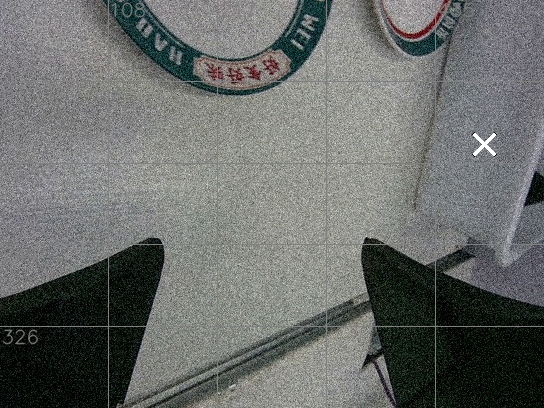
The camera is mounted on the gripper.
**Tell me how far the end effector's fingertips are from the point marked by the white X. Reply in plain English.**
Straight-line range from the fingertips to the point marked by the white X: 15.5 inches.

